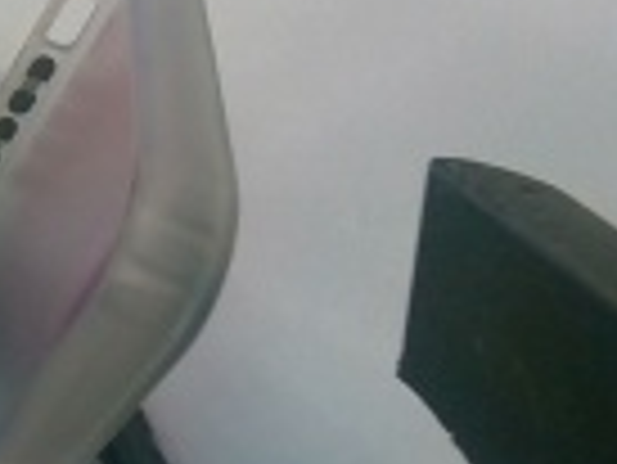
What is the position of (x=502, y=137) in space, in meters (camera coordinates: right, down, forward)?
(0.038, -0.019, 0.218)

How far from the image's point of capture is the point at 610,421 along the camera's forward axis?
0.082m

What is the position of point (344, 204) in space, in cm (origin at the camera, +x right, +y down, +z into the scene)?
(0.7, -0.6, 22.1)

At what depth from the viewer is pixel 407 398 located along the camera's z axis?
20.1 centimetres

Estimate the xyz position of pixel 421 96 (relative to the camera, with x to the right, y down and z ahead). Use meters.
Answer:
(0.023, -0.029, 0.227)

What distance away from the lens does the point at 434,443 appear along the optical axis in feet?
0.645

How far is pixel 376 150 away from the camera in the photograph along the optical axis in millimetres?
224

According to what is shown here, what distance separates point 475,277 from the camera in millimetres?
99

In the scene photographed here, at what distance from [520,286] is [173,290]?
0.030 meters

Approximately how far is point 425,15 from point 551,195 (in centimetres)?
14.0

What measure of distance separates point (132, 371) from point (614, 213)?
0.135 m

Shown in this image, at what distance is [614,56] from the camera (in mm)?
218

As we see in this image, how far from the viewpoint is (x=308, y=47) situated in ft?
0.787

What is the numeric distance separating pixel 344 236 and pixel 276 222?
0.052 feet

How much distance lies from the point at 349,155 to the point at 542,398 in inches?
5.48

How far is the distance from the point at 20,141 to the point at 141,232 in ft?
0.197

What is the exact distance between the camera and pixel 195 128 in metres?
0.098

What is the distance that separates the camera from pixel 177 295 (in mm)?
91
